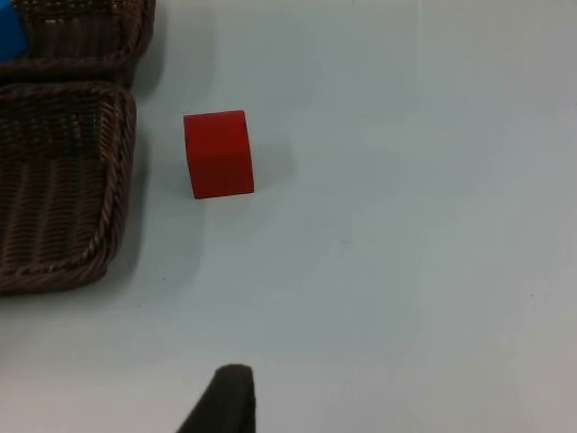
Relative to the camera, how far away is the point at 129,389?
1.372ft

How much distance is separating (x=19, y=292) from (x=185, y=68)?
28.7 cm

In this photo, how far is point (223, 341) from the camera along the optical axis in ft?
1.44

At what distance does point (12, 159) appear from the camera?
54.1cm

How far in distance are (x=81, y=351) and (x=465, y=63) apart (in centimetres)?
43.8

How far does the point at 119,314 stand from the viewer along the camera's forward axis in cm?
45.7

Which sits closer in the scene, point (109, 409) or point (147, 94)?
point (109, 409)

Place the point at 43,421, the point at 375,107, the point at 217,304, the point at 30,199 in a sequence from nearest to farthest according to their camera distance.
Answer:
the point at 43,421
the point at 217,304
the point at 30,199
the point at 375,107

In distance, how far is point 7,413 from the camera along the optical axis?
41.0 cm

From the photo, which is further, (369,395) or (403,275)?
(403,275)

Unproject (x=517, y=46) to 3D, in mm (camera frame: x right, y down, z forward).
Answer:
(225, -167, 651)

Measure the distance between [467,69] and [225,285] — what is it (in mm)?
328

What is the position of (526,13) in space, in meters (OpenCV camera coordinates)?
(0.246, -0.211, 0.688)

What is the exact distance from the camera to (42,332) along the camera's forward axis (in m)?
0.45

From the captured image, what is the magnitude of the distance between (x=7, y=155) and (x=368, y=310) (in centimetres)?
32.3

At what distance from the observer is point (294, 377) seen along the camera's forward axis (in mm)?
421

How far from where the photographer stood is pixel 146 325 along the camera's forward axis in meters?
0.45

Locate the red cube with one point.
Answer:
[219, 154]
